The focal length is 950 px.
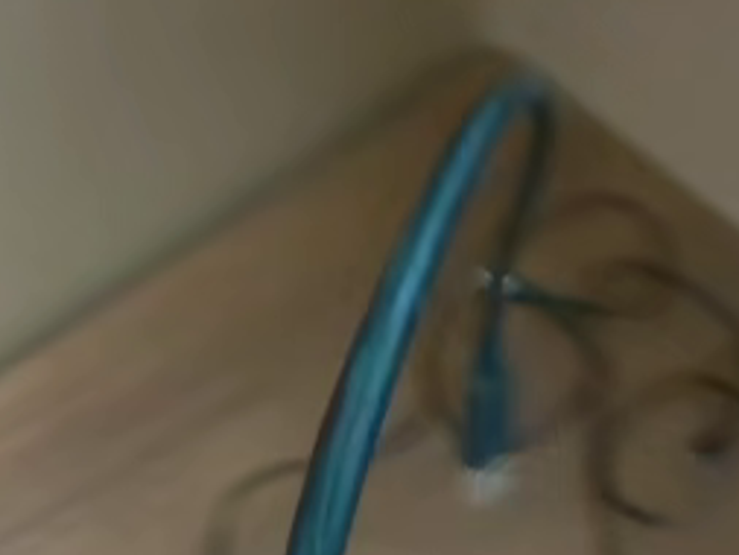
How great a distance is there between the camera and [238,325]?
2.141ft

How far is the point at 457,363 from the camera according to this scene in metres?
0.63

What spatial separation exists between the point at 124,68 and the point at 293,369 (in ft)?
0.73

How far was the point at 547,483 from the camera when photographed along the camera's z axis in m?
0.58

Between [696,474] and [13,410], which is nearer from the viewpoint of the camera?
[696,474]

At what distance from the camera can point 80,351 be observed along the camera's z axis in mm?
647

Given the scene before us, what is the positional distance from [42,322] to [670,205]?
450 millimetres

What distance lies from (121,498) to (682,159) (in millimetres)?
444

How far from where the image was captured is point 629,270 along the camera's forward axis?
0.66 metres

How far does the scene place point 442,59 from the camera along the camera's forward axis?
765mm

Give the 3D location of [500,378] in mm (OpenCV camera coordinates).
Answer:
(83, 66, 624)

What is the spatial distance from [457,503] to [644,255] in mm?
221

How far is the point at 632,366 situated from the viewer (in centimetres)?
62.4

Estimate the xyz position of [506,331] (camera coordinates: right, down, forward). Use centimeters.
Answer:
(8.9, 3.7, 64.2)

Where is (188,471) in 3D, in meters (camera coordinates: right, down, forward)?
(-0.117, 0.125, 0.595)

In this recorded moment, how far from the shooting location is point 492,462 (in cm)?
59.3

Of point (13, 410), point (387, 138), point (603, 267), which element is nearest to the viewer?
point (13, 410)

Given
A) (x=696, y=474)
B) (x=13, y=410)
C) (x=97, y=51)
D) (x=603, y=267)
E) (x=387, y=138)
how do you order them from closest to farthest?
(x=97, y=51)
(x=696, y=474)
(x=13, y=410)
(x=603, y=267)
(x=387, y=138)

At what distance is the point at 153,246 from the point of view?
26.86 inches

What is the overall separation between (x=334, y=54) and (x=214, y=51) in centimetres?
10.8

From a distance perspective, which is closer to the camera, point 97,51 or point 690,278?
point 97,51

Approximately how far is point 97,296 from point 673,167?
420 millimetres
